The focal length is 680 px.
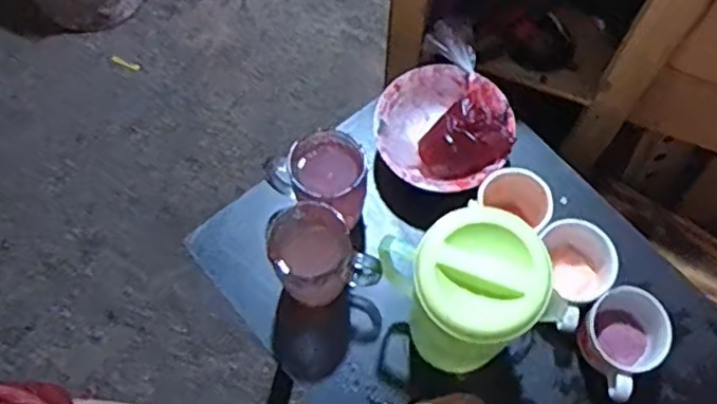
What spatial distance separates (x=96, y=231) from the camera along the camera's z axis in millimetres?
1647

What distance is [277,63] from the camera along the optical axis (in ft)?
5.916

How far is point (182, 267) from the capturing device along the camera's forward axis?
5.161ft

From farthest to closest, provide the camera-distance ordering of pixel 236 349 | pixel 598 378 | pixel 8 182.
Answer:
pixel 8 182
pixel 236 349
pixel 598 378

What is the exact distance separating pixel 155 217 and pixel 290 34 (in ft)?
1.931

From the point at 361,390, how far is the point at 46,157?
4.379ft

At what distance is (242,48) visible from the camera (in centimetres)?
182.0

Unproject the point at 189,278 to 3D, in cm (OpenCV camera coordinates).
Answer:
(-37.1, 17.0, 155.7)

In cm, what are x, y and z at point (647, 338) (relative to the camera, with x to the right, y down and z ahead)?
(30.3, 14.4, 68.7)

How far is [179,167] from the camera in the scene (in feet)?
5.587

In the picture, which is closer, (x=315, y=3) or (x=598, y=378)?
(x=598, y=378)

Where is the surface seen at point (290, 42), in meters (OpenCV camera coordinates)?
(-0.178, -0.422, 1.811)

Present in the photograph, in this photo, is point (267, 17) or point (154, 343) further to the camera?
point (267, 17)

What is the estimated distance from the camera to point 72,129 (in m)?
1.771

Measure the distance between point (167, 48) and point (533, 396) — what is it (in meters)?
1.459

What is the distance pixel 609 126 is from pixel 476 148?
0.262m

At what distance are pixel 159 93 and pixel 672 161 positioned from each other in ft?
4.254

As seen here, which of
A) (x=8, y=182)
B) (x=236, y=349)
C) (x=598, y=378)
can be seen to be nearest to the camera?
(x=598, y=378)

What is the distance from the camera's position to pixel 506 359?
69.8 cm

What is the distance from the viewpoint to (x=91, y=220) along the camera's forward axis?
1.661 m

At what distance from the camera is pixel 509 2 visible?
847mm

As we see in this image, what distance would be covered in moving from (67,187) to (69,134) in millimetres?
159

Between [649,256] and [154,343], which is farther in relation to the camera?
[154,343]
